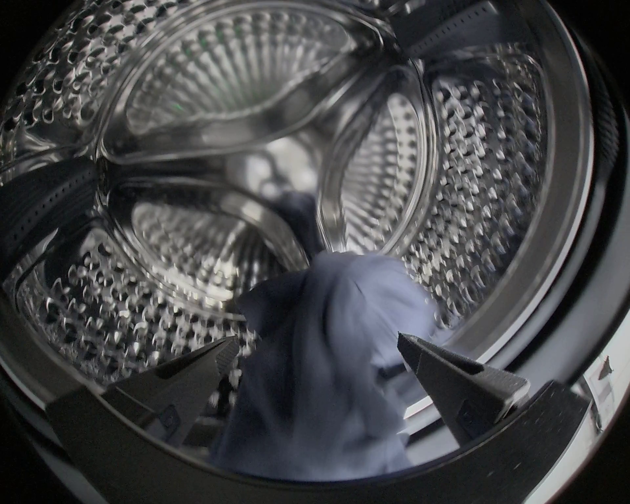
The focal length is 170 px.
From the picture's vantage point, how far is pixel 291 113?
145mm

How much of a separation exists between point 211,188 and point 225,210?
31mm

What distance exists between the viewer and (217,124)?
0.137m

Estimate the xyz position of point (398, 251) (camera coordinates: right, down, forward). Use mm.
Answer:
(154, 1, 297)

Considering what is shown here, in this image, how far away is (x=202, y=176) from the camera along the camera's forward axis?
0.528ft

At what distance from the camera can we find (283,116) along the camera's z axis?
0.479 ft

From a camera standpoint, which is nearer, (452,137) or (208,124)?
(208,124)

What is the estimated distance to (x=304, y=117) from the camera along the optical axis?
0.150m

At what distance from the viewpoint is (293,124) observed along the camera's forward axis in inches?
5.98

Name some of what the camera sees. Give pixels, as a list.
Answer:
- drum (196, 263)

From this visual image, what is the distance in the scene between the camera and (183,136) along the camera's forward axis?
0.133 m

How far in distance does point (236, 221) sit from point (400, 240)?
27.1 cm

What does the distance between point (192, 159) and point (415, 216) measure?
337 mm

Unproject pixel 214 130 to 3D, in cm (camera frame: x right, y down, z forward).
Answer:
(-10.5, -12.6, 13.9)

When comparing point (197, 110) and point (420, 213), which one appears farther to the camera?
point (420, 213)

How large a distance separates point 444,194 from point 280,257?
27.9 centimetres

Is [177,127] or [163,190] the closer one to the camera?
[177,127]

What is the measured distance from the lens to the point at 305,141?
0.539 feet
